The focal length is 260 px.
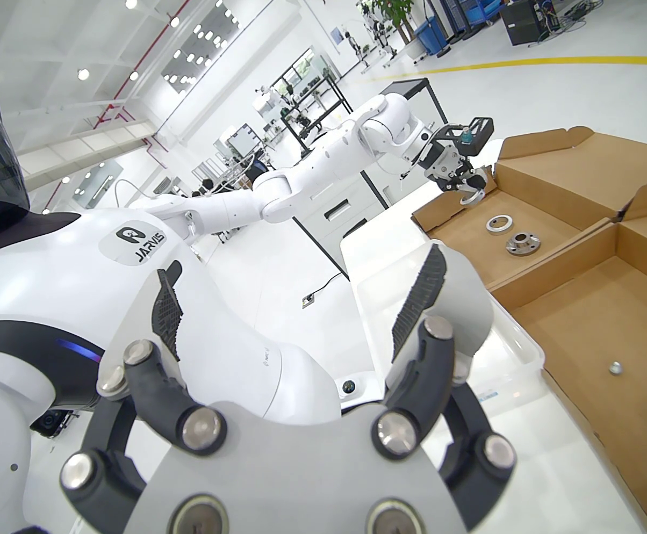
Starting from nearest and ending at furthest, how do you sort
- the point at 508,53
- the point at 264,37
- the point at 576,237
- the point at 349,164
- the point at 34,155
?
1. the point at 576,237
2. the point at 349,164
3. the point at 508,53
4. the point at 34,155
5. the point at 264,37

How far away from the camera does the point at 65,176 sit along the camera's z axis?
383.1cm

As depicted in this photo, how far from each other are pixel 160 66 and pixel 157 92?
529mm

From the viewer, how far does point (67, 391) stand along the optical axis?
0.26 metres

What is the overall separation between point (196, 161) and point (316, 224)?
5.71 meters

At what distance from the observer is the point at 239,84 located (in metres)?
4.91

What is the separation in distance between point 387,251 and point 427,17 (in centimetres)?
412.1

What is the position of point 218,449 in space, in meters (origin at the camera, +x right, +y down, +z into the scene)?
(-0.023, 0.039, 0.054)

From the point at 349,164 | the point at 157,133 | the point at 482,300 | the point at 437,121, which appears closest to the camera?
the point at 482,300

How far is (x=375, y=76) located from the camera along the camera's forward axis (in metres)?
4.35

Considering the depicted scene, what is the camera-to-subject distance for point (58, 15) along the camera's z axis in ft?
8.53

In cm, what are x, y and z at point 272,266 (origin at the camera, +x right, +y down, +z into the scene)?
(-72.1, 0.4, 336.7)

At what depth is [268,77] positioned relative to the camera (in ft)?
15.95

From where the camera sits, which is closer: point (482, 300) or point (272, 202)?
point (482, 300)

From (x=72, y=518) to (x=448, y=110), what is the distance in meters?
5.34

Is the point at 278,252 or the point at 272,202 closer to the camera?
the point at 272,202

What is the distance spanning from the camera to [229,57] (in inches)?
183.71

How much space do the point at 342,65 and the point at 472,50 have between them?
2330 millimetres

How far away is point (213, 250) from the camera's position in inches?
205.01

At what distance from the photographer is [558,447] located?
30.9 cm

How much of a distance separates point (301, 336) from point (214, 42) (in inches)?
234.45

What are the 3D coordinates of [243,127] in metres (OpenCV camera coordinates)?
(-1.640, -2.756, 4.863)
